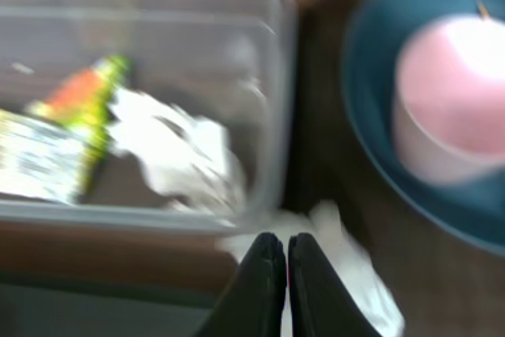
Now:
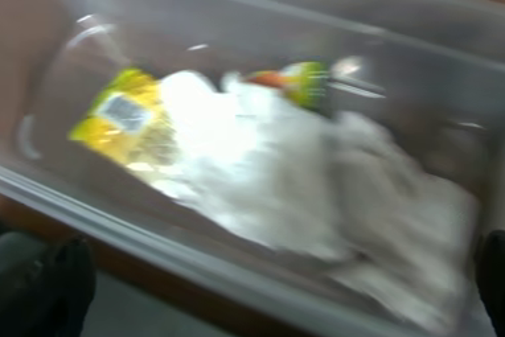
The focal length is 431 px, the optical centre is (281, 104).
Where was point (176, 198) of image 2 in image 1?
[14, 193]
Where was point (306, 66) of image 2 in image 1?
[108, 58]
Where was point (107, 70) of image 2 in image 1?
out of view
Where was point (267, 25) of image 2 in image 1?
[63, 31]
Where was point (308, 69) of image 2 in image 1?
[110, 60]
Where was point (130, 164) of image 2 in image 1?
out of view
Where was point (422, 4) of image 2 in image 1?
out of view
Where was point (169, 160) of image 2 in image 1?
[1, 161]
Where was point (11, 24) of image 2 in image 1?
out of view
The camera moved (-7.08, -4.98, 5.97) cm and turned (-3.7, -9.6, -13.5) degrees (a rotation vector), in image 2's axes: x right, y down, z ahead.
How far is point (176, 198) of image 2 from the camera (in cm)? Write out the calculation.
In image 1: (14, 193)
Lens distortion: small
Corrected for the turn = (14, 193) rotated by (3.7, 9.6, 13.5) degrees = (97, 108)
Disparity in y = 108 - 198 = -90 px
Pixels from centre = 108 - 104 = 4 px
Depth = (focal length * move down - pixels from centre * move ahead) / disparity = (431 * (-4.98) - 4 * 5.97) / (-90) = (-2146.38 - 23.88) / (-90) = -2170.26 / (-90) = 24.1 cm
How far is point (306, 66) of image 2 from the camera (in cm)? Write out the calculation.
In image 1: (108, 58)
Lens distortion: small
Corrected for the turn = (108, 58) rotated by (3.7, 9.6, 13.5) degrees = (203, 3)
Disparity in x = 203 - 306 = -103 px
Pixels from centre = 203 - 281 = -78 px
Depth = (focal length * move right - pixels from centre * move ahead) / disparity = (431 * (-7.08) - (-78) * 5.97) / (-103) = (-3051.48 - (-465.66)) / (-103) = -2585.82 / (-103) = 25.1 cm
